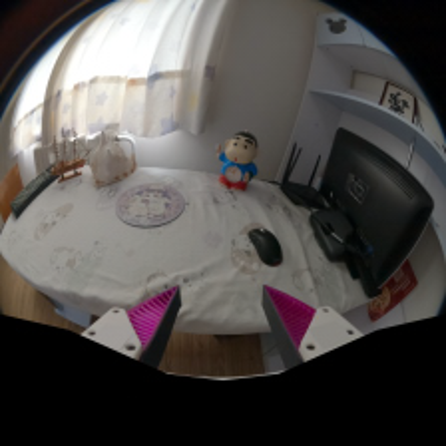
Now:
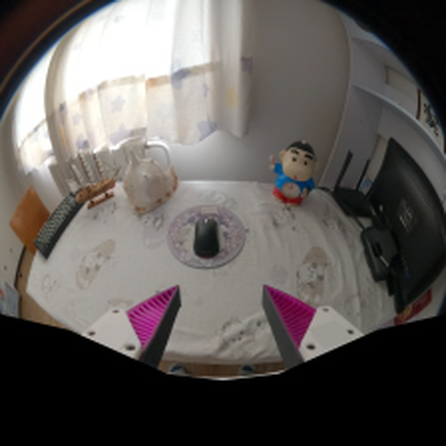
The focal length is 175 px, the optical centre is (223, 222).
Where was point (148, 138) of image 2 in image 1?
[119, 132]
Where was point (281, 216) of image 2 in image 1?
[223, 196]
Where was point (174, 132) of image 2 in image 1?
[141, 127]
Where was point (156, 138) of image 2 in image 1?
[125, 132]
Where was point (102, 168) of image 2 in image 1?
[77, 146]
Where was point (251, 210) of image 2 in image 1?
[195, 190]
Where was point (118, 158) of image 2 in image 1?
[92, 144]
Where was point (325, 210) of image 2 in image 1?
[270, 197]
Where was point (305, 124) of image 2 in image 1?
[259, 127]
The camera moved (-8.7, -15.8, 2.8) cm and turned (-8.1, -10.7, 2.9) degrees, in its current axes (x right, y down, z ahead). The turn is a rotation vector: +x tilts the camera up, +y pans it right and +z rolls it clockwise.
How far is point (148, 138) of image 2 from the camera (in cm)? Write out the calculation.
Match in image 1: (119, 132)
Lens distortion: too large to triangulate
Depth ≈ 69.5 cm
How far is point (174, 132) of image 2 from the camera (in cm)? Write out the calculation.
Match in image 1: (141, 127)
Lens distortion: too large to triangulate
Depth ≈ 64.1 cm
